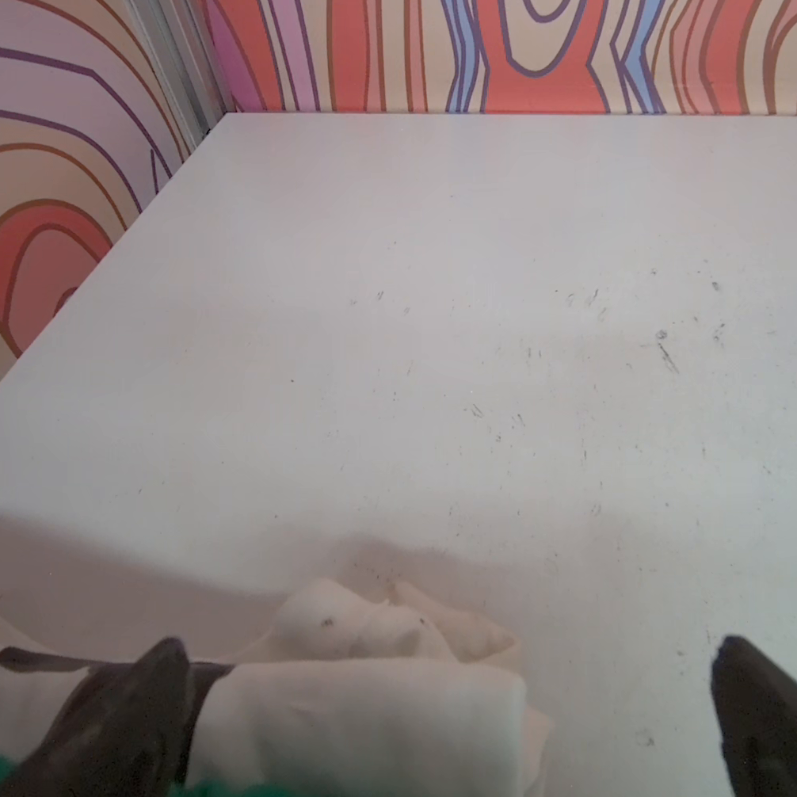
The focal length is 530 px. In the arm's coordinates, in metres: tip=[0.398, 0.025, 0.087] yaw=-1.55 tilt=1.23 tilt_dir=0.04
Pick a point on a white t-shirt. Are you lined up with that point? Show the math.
White t-shirt: at (361, 718)
Spot straight below the gripper: (451, 701)
Error right in the picture ≈ -0.018 m
Error up in the picture ≈ -0.002 m
Picture right, in the arm's axes = (cos(yaw), sin(yaw)) = (cos(-1.55), sin(-1.55)) = (0.021, -1.000)
Picture up, in the arm's axes = (-sin(yaw), cos(yaw)) = (1.000, 0.021)
Move = error right · picture right + error up · picture up = -0.018 · (0.021, -1.000) + (-0.002) · (1.000, 0.021) = (-0.002, 0.018) m
New position = tip + move = (0.398, 0.025) + (-0.002, 0.018) = (0.396, 0.043) m
Length of the move = √((-0.002)² + 0.018²) = 0.018 m
Lined up (within 0.02 m)? 0.018 < 0.02, so yes
